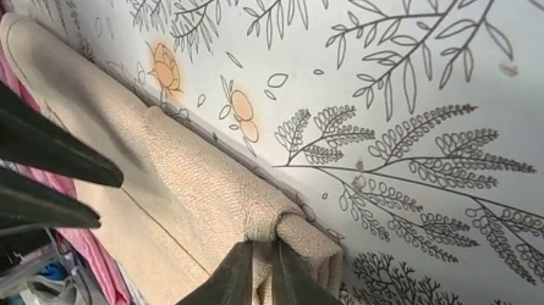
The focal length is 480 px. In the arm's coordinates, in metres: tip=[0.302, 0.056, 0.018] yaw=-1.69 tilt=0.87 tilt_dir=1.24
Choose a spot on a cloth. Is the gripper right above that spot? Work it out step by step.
Cloth: at (186, 203)
Spot straight below the gripper: (262, 252)
Offset right in the image ≈ -0.042 m
Offset up in the image ≈ -0.007 m (measured parallel to the ground, though from here the point appears above the landing spot)
Image right, in the arm's axes = (cos(yaw), sin(yaw)) = (cos(-1.69), sin(-1.69)) = (-0.119, -0.993)
Image up, in the arm's axes = (-sin(yaw), cos(yaw)) = (0.993, -0.119)
Move = offset right · image right + offset up · image up = -0.042 · (-0.119, -0.993) + (-0.007) · (0.993, -0.119) = (-0.002, 0.043) m
New position = tip + move = (0.302, 0.056) + (-0.002, 0.043) = (0.300, 0.099) m
Distance to move = √((-0.002)² + 0.043²) = 0.043 m
Lined up (within 0.02 m)? 0.043 ≥ 0.02, so no
